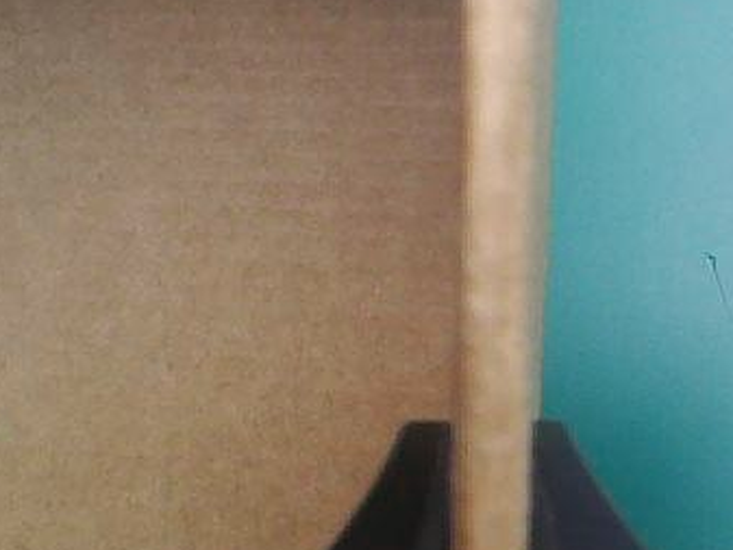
**How much distance separates the camera from the point at 592,440, in cm?**
~32.9 centimetres

**How much distance separates the camera from the point at 662,92, in cm?**
~35.1 centimetres

**How much distance separates the camera from the point at 370,453, in cm?**
~17.8 centimetres

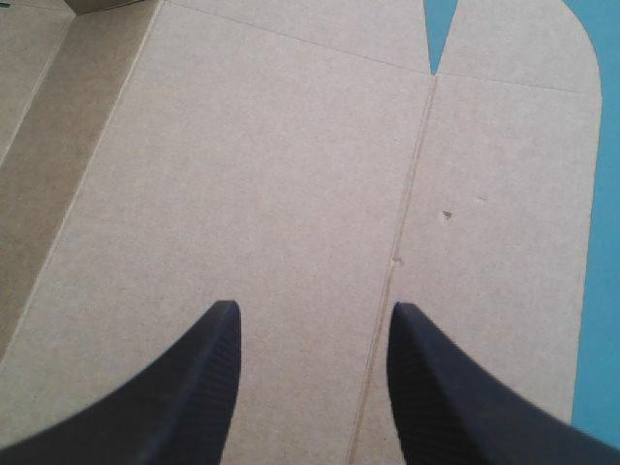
**How much distance separates the camera from the point at 447,265, in cm?**
~26.8 centimetres

**How much distance separates the camera from the point at 185,402, in cm?**
~7.5 centimetres

**How much distance separates the camera from the point at 562,242, in cm?**
~26.5 centimetres

